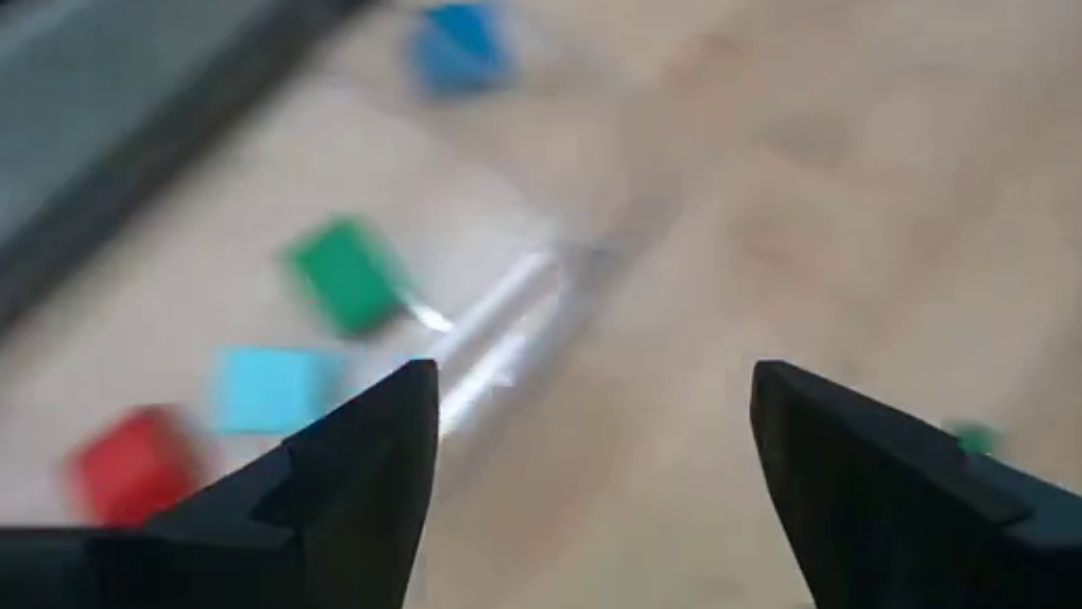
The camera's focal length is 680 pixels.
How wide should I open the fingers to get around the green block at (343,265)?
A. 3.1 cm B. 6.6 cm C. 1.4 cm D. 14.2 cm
A. 3.1 cm
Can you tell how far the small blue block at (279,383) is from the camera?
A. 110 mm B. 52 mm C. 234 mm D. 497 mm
C. 234 mm
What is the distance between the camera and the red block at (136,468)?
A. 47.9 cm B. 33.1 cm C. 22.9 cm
C. 22.9 cm
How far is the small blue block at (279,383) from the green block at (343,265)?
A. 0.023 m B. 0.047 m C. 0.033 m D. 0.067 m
B. 0.047 m
